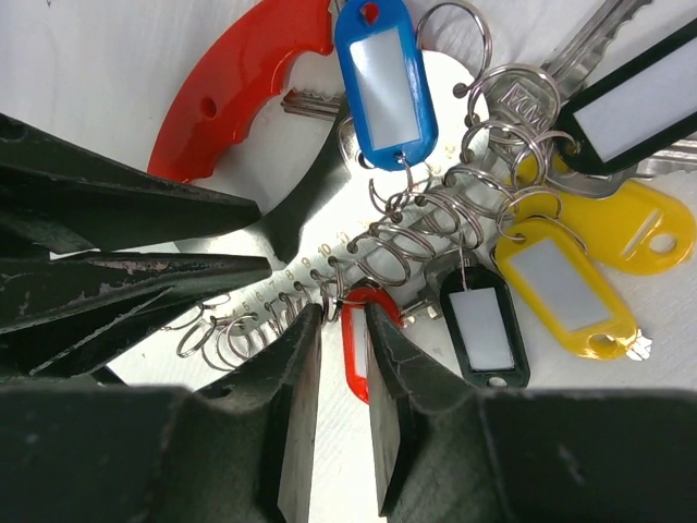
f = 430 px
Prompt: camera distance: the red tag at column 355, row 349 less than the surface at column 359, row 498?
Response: yes

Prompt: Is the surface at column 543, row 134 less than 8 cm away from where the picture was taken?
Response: no

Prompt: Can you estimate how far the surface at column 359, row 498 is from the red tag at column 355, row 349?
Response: about 8.1 cm

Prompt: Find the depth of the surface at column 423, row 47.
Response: about 11.9 cm

